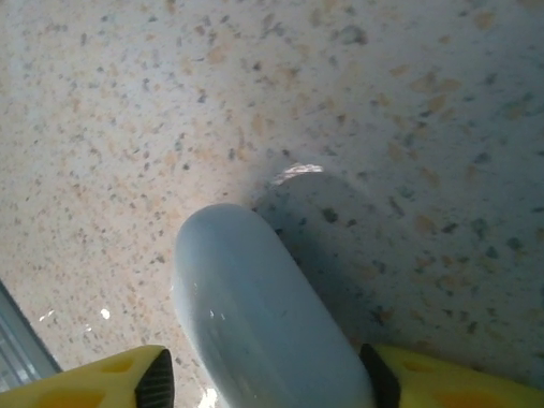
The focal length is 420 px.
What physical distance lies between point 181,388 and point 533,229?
0.13 m

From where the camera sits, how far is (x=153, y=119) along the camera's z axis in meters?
0.12

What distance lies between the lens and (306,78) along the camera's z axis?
0.09 m

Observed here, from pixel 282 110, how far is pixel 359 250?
3.5 centimetres

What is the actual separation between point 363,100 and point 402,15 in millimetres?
16

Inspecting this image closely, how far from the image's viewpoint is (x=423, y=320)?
85 millimetres

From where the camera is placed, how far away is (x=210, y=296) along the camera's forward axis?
0.09m

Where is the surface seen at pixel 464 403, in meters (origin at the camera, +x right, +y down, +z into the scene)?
(0.032, 0.033, 0.070)

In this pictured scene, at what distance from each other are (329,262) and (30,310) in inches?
8.75

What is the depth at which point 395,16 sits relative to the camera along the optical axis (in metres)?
0.07

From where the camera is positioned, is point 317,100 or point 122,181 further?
point 122,181

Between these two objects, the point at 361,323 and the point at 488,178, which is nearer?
the point at 488,178

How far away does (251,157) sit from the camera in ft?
0.34

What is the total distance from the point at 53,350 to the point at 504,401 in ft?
0.79

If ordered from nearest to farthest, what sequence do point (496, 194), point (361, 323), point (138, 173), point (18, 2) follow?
point (496, 194) < point (361, 323) < point (138, 173) < point (18, 2)

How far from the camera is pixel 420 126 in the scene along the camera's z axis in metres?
0.08

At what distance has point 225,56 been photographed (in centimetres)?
10.0

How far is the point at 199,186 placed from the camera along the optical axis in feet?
0.39

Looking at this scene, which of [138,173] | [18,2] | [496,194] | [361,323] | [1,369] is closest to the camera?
[496,194]

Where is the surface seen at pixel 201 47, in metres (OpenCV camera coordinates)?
(-0.018, -0.039, 0.105)

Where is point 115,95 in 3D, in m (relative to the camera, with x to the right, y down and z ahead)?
(-0.050, -0.035, 0.133)

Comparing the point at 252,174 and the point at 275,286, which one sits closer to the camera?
the point at 275,286

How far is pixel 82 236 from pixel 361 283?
0.422ft
